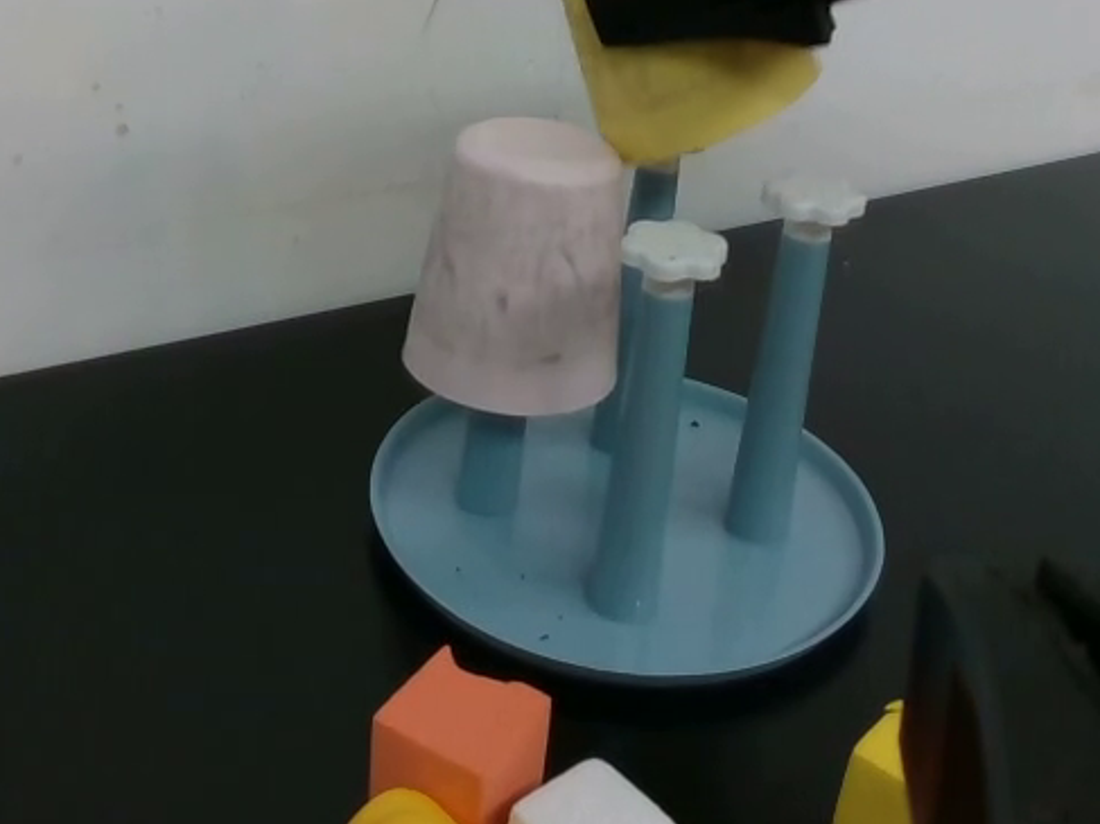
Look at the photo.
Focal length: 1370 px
Figure out the length of the pale pink cup.
4.2 in.
Need the closer of the white cube seen at (x=590, y=802) and the pale pink cup to the camera.
The white cube.
Camera-to-orange cube seen at (x=459, y=737) range?
14.5 in.
Give me the width of the pale pink cup, please.
2.8 in.
